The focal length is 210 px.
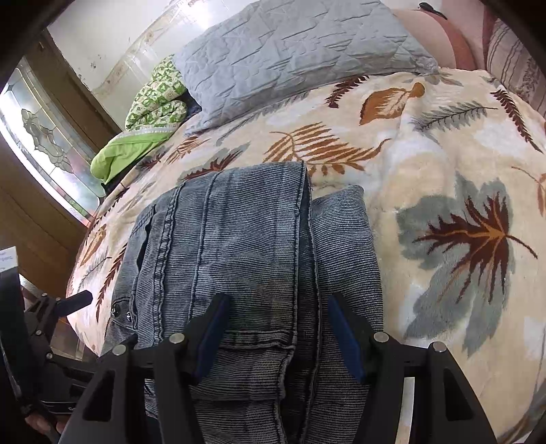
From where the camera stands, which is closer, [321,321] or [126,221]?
[321,321]

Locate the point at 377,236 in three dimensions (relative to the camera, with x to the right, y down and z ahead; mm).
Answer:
(69, -3, 132)

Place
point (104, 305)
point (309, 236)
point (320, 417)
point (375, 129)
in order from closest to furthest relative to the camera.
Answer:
point (320, 417)
point (309, 236)
point (375, 129)
point (104, 305)

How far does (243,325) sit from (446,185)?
0.556ft

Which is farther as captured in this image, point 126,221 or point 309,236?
point 126,221

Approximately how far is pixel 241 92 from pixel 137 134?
1.326 feet

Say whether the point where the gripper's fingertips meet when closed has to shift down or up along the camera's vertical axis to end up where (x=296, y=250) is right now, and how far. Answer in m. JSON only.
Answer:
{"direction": "up", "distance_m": 0.030}

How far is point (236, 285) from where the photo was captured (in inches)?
4.83

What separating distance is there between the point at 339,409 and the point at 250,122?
45.5 centimetres

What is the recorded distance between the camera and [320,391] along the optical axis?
3.30 inches

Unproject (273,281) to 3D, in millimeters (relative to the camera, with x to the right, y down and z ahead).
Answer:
(-2, 24, 124)

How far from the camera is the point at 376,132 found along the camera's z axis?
0.687ft

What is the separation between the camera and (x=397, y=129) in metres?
0.20

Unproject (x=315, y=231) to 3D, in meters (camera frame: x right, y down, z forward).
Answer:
(0.026, -0.006, 0.140)

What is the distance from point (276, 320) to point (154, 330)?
88mm

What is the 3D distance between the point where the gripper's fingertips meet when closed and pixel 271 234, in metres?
0.04

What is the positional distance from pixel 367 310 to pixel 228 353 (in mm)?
80

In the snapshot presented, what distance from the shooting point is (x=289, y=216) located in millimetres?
142

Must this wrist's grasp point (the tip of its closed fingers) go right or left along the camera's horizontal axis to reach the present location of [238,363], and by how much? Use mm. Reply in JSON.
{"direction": "left", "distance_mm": 20}

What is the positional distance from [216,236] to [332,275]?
80mm

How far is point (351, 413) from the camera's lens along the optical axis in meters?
0.07

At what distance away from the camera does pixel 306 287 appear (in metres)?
0.12

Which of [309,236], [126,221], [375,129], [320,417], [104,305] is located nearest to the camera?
[320,417]

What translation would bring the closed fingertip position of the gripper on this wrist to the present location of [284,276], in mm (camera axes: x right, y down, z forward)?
(4, -15, -4)

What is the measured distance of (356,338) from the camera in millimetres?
73

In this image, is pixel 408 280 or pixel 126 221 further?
pixel 126 221

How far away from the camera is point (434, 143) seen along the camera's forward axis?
130mm
